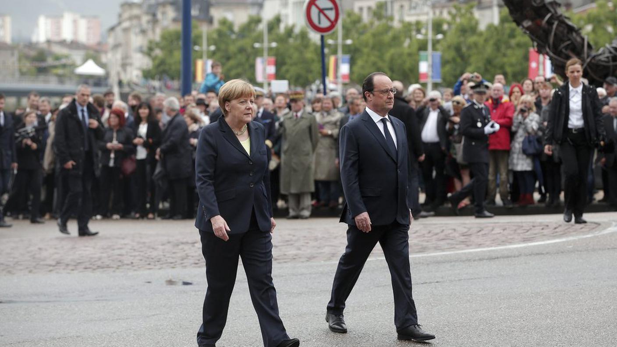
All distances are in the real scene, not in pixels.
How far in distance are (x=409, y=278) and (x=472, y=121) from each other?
835cm

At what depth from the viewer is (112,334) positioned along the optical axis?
8.27m

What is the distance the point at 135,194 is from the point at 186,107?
7.23 ft

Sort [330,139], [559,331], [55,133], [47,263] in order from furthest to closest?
1. [330,139]
2. [55,133]
3. [47,263]
4. [559,331]

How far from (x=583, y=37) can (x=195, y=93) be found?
24.4 feet

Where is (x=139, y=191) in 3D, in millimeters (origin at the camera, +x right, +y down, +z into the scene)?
(-2886, 302, 18828)

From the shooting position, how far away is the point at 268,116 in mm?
17797

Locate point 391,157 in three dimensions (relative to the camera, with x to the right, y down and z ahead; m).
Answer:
(0.59, -0.11, 7.90)

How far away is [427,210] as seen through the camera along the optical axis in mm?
16875

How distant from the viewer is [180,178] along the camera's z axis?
17969 mm

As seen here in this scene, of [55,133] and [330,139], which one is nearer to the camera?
[55,133]

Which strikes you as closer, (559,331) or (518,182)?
(559,331)

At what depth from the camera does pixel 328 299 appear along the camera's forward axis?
9414 mm

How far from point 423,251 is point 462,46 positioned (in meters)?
64.5

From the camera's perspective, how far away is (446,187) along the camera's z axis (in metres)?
17.4

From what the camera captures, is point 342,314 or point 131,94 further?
point 131,94

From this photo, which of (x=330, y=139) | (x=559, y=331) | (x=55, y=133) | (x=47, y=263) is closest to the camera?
(x=559, y=331)

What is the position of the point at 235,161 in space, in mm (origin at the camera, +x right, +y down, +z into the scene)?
(-473, -80, 7121)

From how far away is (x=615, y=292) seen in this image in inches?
354

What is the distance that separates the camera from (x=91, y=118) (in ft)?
50.3

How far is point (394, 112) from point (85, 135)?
4.22 metres

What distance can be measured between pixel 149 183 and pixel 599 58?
7.73 m

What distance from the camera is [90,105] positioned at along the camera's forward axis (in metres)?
15.3
